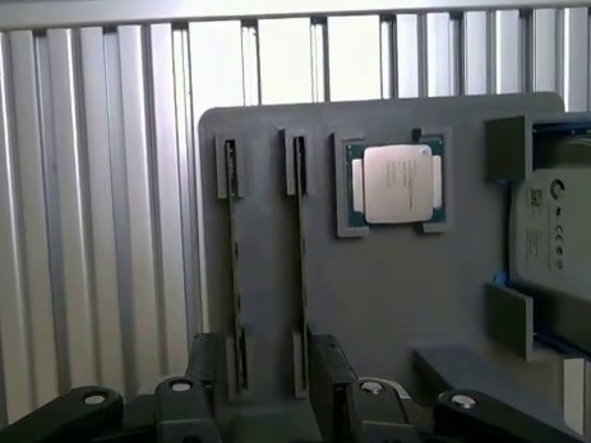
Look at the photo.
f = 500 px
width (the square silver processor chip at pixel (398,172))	4 centimeters.
